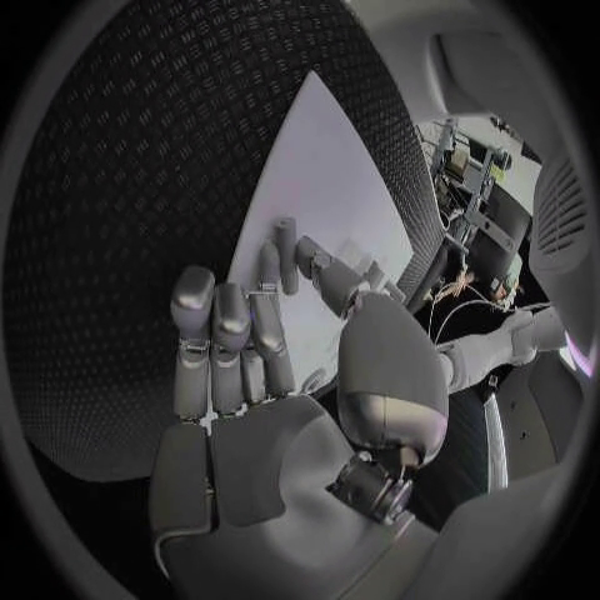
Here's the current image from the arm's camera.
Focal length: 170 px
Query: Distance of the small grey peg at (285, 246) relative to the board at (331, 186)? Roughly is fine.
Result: Close to 6 cm.
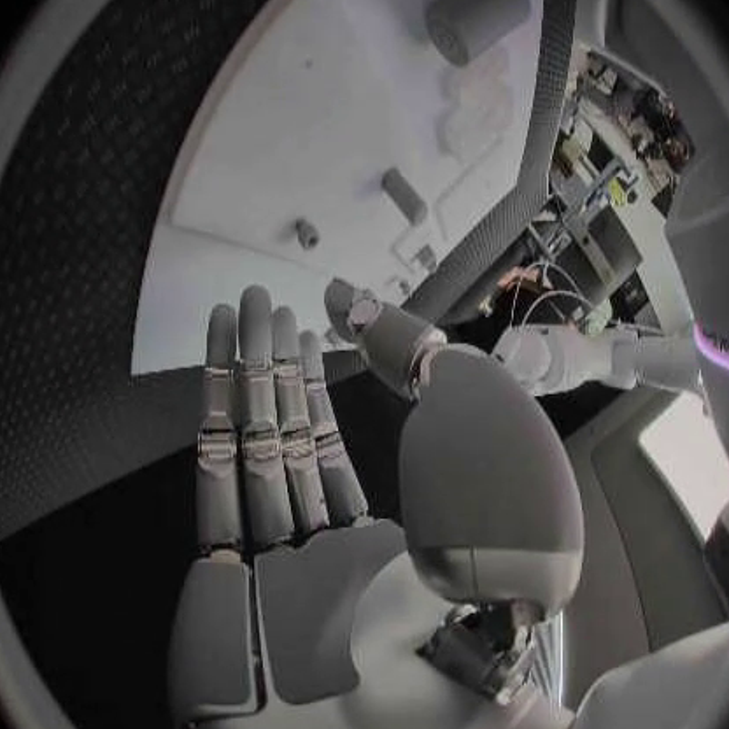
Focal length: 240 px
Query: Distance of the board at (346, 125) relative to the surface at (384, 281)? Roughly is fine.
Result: Close to 21 cm.
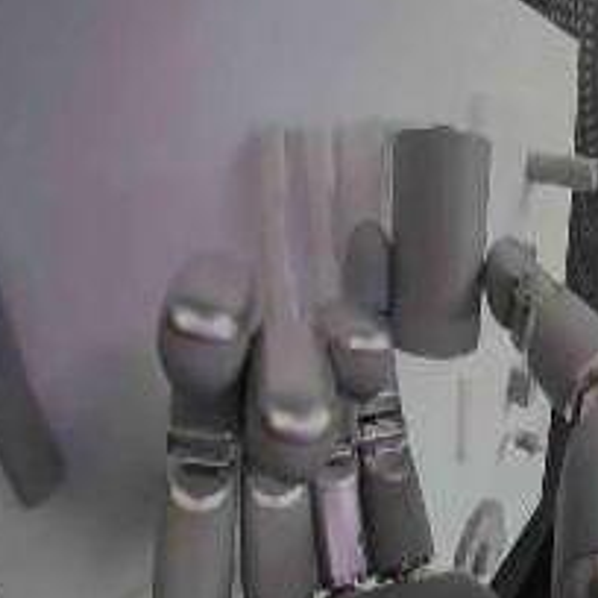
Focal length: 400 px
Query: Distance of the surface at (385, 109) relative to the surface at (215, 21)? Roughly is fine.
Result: Close to 7 cm.
